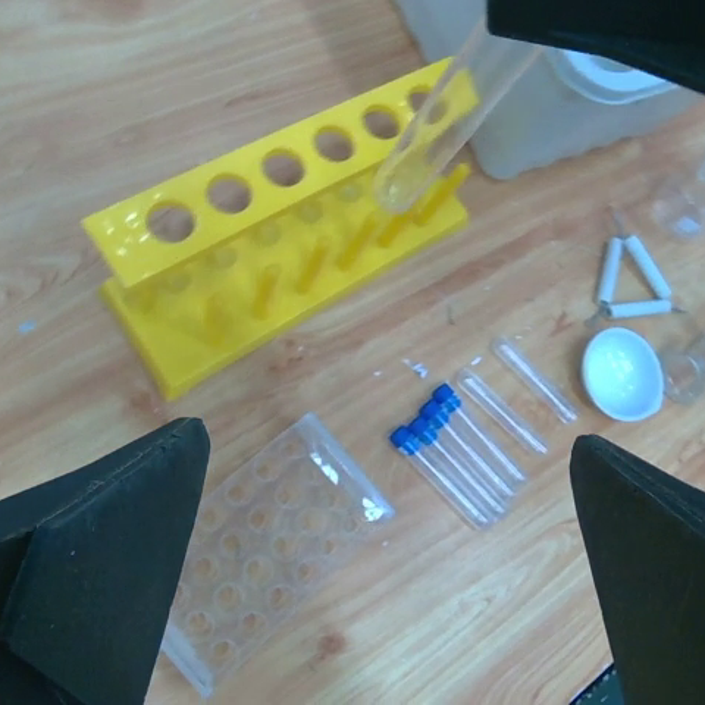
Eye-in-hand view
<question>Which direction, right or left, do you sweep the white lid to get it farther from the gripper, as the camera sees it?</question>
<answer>Right.</answer>
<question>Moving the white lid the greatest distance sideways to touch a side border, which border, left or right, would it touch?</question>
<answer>Left.</answer>
